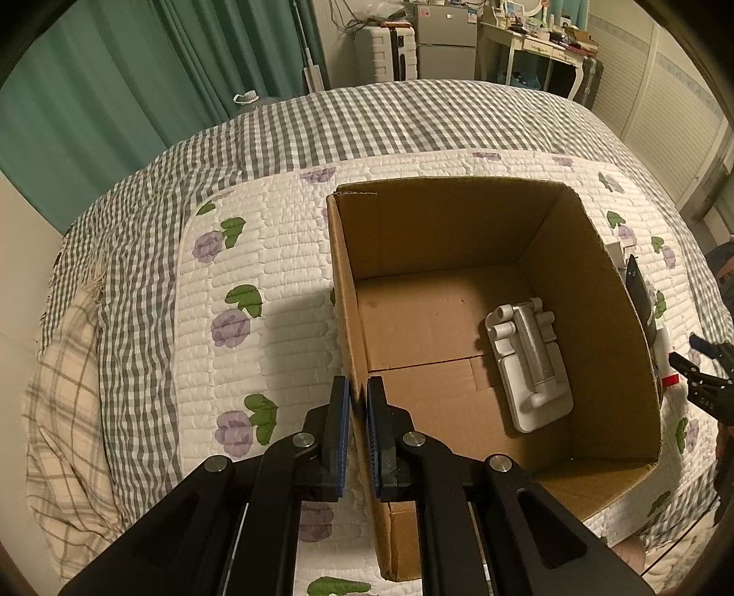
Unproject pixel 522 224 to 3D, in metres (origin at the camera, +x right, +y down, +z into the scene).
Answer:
(0.138, -0.075, 0.199)

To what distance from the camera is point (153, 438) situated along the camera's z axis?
0.805ft

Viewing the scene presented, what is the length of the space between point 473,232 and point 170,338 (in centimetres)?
32.8

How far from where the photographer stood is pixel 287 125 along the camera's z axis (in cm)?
37.2

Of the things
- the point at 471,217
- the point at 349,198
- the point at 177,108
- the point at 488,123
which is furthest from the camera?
the point at 177,108

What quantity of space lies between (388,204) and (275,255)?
14.1cm

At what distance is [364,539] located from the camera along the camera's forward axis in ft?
0.58

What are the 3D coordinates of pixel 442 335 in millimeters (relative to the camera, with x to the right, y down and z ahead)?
(71, 17, 229)

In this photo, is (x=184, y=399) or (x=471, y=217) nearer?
(x=471, y=217)

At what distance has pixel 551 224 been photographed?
0.19 meters

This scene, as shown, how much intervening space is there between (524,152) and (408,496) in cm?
43.8

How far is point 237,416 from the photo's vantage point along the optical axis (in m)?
0.23

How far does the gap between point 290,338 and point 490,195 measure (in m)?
0.20

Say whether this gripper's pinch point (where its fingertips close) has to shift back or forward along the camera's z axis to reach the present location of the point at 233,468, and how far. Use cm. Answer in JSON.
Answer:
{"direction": "back", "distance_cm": 6.4}

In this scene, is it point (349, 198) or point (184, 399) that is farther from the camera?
point (184, 399)

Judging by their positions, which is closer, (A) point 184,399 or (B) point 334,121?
(A) point 184,399

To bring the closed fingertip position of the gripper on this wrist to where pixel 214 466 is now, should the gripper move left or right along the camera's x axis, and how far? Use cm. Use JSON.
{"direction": "left", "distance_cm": 3.9}

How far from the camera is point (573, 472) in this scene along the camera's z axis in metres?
0.15

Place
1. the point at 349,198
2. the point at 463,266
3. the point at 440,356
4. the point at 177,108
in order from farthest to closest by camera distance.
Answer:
1. the point at 177,108
2. the point at 463,266
3. the point at 440,356
4. the point at 349,198

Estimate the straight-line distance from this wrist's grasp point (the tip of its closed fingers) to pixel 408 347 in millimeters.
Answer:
107

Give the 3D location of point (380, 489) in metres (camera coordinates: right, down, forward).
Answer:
(0.006, 0.047, 0.066)

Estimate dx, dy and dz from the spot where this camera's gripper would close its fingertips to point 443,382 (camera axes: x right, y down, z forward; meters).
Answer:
(0.069, 0.019, 0.084)

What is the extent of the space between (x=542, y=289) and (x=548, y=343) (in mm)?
49

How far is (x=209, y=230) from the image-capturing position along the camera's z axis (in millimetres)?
297

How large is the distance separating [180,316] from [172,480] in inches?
7.44

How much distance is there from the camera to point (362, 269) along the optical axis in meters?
0.24

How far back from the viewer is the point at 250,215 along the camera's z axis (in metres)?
0.30
